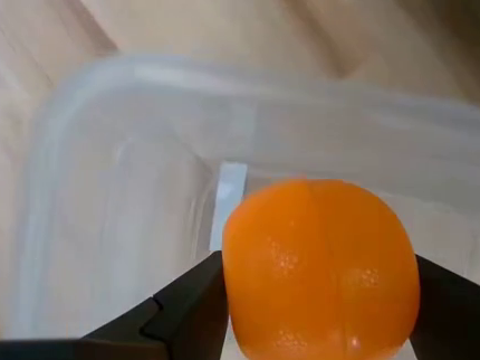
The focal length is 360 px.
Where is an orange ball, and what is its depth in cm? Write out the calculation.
Location: (319, 257)
Edges: (226, 280), (418, 280)
Span in pixels = 418 - 226 = 192 px
Physical span ~ 4.3 cm
Distance from the camera = focal length * physical span / span in pixels = 360 * 4.3 / 192 = 8.1 cm
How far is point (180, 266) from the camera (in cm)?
17.4
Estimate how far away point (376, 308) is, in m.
0.076
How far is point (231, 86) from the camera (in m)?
0.169
